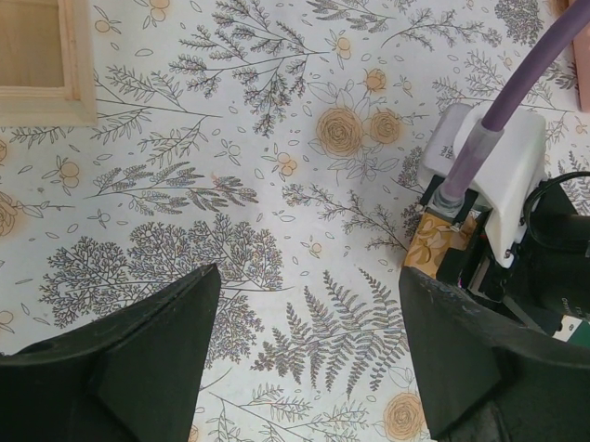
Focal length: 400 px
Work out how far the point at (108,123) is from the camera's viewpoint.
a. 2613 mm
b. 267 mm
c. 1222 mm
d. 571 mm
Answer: b
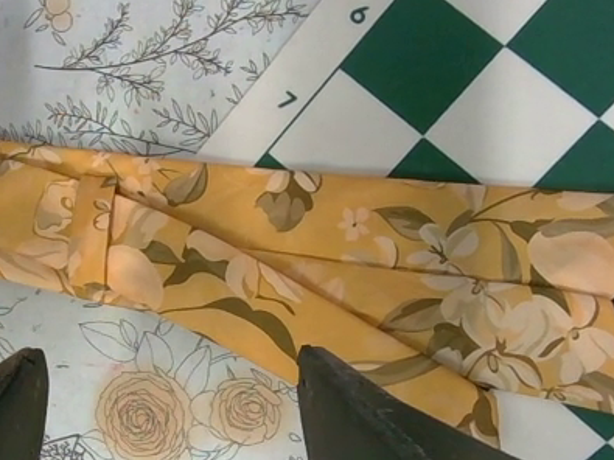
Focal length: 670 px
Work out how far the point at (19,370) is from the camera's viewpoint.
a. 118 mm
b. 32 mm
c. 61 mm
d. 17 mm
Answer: a
